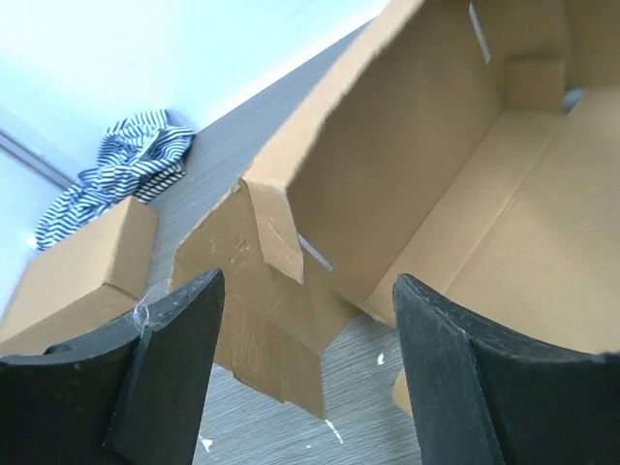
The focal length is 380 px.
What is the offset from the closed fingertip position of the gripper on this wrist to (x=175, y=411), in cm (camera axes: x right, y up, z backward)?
(-3.3, -3.0, 5.0)

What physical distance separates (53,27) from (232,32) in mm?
297

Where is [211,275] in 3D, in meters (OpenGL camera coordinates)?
(-0.036, -0.015, -0.139)

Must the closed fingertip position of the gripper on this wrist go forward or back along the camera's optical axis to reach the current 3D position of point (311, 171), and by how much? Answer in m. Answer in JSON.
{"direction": "forward", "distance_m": 0.121}

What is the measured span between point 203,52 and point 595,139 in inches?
25.01

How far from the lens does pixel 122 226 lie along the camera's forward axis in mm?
573

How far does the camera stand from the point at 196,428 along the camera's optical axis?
4.57 inches

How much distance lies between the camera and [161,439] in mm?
90

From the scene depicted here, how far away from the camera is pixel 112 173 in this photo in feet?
2.199

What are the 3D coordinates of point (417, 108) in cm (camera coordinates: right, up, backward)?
(9.1, 10.7, -32.3)

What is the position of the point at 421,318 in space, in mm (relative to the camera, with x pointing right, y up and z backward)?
(33, -25, -111)

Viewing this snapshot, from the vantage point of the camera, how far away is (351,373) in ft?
1.072

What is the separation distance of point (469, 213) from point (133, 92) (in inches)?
26.43

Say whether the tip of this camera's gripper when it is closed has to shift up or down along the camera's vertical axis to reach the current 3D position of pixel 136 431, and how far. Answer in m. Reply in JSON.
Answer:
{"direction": "down", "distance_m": 0.024}

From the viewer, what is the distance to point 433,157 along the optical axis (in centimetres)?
35.5

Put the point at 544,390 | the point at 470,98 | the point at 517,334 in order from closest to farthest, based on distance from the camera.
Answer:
the point at 544,390
the point at 517,334
the point at 470,98

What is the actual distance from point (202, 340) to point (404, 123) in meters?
0.260

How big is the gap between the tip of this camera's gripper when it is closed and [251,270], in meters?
0.128

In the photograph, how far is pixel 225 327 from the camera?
0.245m

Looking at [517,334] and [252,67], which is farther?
[252,67]

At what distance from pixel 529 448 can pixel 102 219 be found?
682 millimetres

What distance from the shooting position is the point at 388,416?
0.957 feet

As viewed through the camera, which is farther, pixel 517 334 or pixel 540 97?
pixel 540 97

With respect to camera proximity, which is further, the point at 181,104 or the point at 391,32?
the point at 181,104

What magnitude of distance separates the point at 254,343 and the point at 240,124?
0.521 metres

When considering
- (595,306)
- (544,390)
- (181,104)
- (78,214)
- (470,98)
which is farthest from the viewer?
(181,104)

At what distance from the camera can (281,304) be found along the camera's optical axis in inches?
11.74
